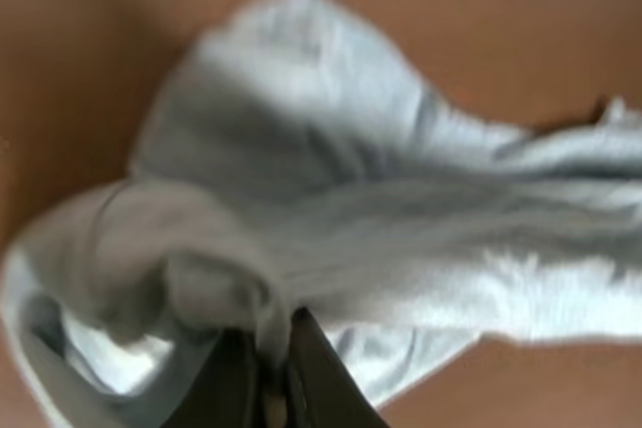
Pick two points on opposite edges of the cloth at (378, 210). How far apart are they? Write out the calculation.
Actual span ≈ 23.3 cm
Edges: (358, 19), (399, 393)
Span in the image = √((399 - 358)² + (393 - 19)²) = 376 px
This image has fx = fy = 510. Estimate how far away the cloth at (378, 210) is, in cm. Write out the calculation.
Depth = focal length × actual span / span in the image = 510 × 23.3 / 376 = 31.6 cm
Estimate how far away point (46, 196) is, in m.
0.250
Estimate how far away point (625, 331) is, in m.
0.352
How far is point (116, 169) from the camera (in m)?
0.265
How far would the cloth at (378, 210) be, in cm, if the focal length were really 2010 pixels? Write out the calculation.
Depth = focal length × actual span / span in the image = 2010 × 23.3 / 376 = 124.6 cm
